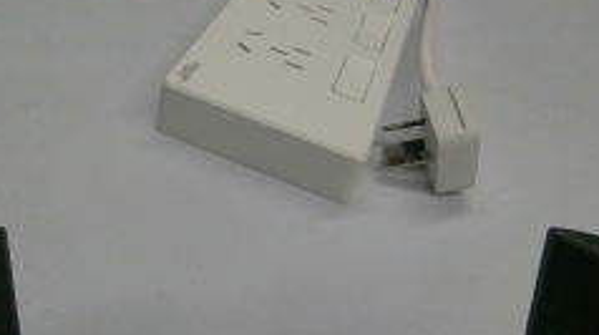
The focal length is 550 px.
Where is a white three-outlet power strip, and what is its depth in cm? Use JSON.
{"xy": [278, 84], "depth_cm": 22.8}
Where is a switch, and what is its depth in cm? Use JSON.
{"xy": [356, 71], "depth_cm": 24.3}
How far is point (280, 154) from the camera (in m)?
0.220
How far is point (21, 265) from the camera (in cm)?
18.1
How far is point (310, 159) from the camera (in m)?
0.216
